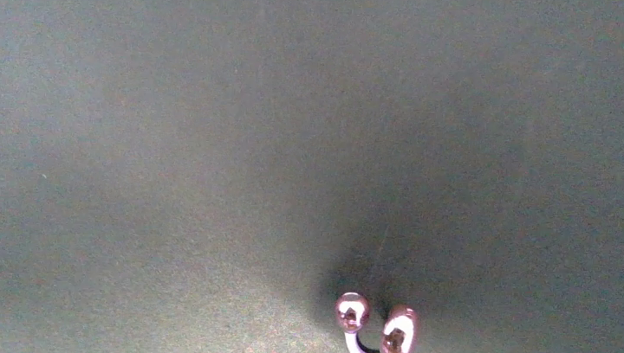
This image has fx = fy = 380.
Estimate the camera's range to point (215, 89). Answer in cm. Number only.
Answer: 15.4
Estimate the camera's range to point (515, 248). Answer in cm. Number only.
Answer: 12.8
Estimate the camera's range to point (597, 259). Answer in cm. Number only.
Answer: 12.4
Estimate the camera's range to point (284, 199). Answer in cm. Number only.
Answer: 14.4
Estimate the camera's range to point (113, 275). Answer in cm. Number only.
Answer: 15.5
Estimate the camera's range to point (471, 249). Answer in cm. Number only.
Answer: 13.1
